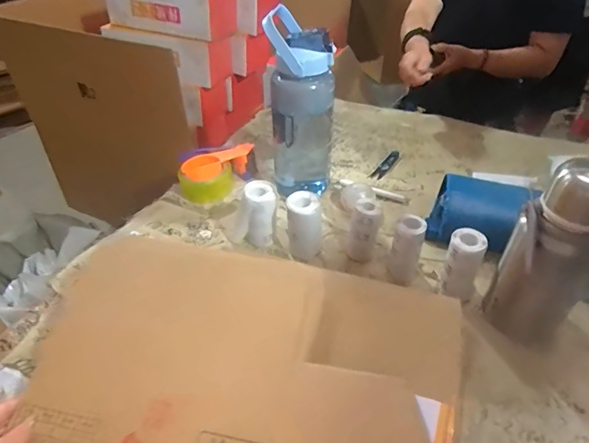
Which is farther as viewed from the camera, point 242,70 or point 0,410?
point 242,70

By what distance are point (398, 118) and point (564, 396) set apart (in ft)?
2.624

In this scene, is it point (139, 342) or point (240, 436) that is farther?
point (139, 342)

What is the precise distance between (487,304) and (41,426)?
0.566m

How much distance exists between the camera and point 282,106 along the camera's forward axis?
2.408 feet

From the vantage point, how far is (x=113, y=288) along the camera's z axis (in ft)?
1.869

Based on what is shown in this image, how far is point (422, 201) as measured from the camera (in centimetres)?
81.2

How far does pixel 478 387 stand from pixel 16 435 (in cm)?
52.5

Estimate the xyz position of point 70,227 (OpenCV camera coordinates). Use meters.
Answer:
(-0.653, 0.017, 1.221)

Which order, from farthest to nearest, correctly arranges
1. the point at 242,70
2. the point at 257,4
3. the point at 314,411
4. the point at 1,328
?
1. the point at 242,70
2. the point at 257,4
3. the point at 1,328
4. the point at 314,411

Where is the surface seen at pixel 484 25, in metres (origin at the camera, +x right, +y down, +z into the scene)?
(0.606, -0.622, 1.336)

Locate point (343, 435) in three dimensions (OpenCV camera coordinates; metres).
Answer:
(0.043, 0.187, 0.367)

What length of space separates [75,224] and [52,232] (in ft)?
0.209

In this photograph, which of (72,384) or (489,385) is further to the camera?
(489,385)

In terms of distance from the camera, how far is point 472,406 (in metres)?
0.503

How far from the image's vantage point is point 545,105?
1615 mm

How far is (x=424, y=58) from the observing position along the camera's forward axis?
39.08 inches

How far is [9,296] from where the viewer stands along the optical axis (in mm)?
1096

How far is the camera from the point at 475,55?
1132 millimetres

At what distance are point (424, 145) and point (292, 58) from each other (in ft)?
1.439

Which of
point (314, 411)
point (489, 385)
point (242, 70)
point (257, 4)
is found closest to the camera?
point (314, 411)

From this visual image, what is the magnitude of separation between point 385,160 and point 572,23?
34.16 inches

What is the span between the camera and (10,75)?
230.2 cm
